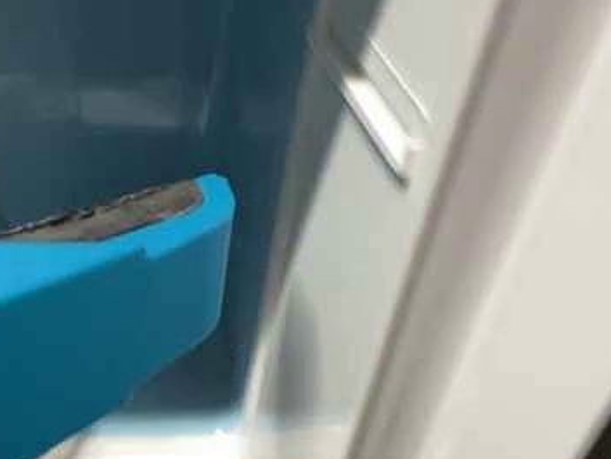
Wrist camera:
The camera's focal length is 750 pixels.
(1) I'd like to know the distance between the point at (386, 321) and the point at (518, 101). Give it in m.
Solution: The distance is about 0.048 metres.
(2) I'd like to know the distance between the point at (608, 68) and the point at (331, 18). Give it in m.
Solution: The distance is about 0.081 metres.
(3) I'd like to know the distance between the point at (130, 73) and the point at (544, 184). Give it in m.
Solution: The distance is about 0.237 metres.
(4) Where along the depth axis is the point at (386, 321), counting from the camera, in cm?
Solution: Looks like 15.0 centimetres.
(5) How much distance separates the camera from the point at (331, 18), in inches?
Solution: Somewhere near 7.2 inches.
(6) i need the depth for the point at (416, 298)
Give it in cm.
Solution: About 14.7 centimetres.
